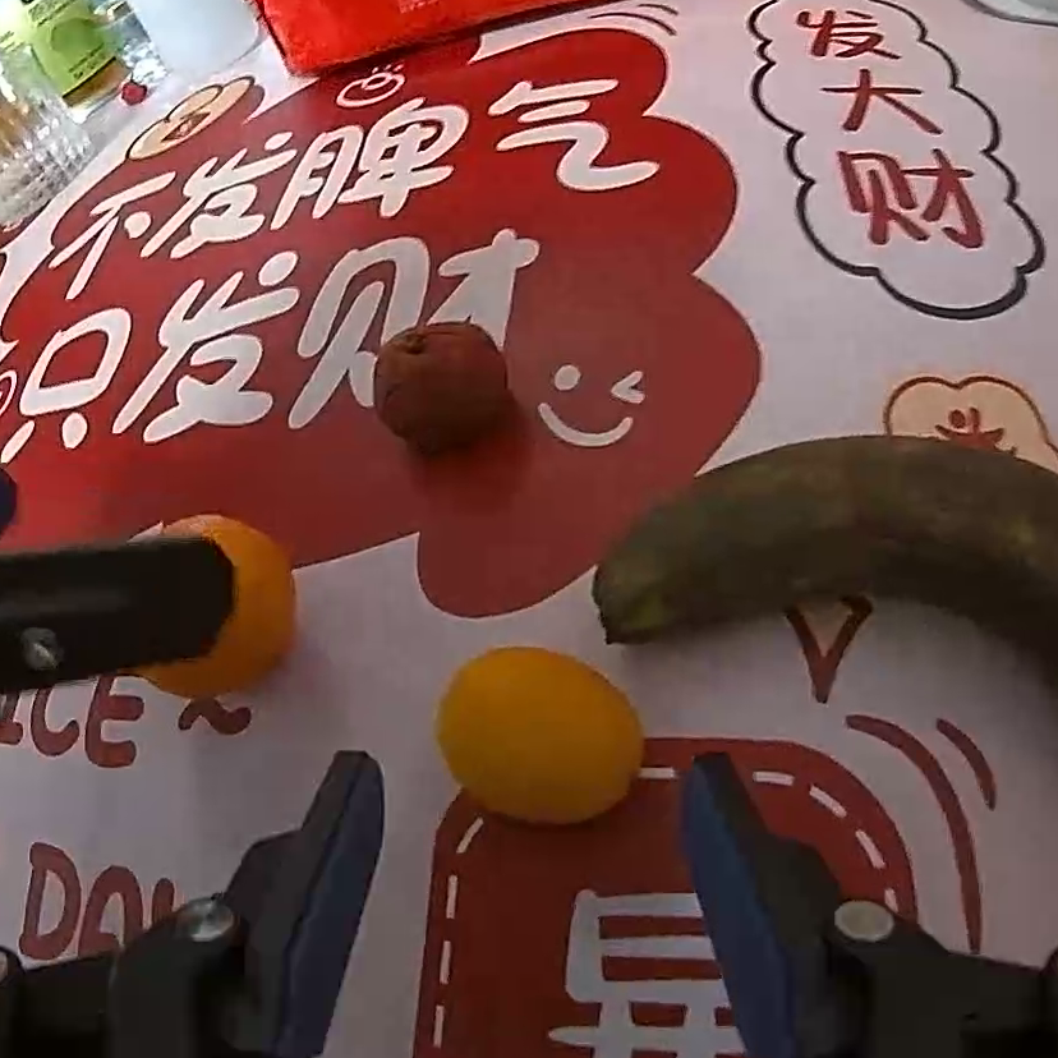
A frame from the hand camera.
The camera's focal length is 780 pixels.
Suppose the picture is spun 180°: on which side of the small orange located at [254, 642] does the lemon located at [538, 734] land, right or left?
left
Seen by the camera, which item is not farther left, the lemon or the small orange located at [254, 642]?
the lemon
